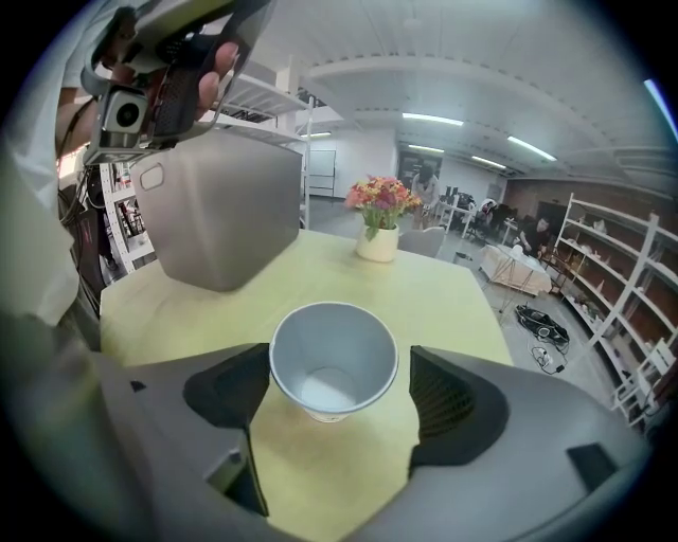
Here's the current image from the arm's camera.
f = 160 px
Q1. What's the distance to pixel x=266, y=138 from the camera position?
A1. About 57.7 inches

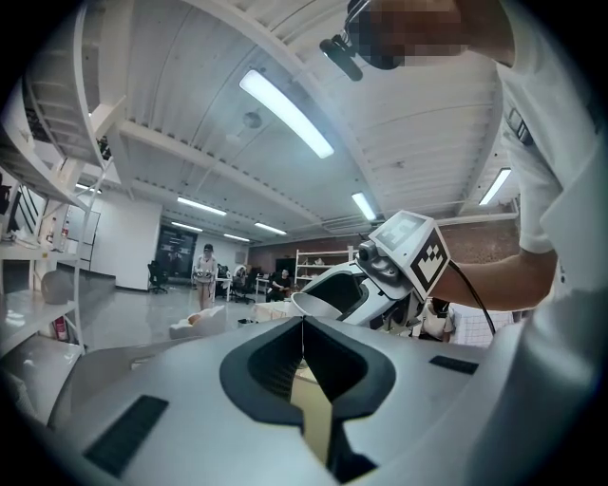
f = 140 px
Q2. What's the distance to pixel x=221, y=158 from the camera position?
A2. About 84.8 inches

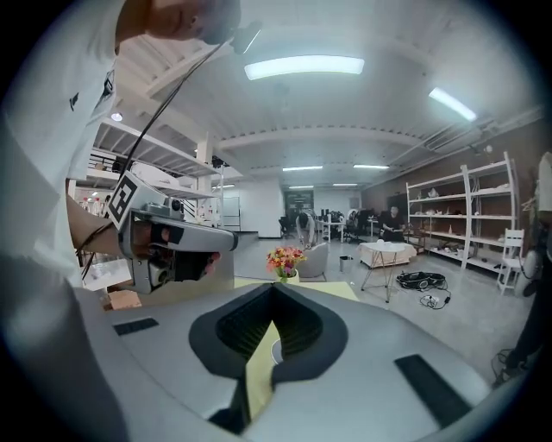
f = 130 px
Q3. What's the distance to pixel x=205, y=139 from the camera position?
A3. About 92.7 inches

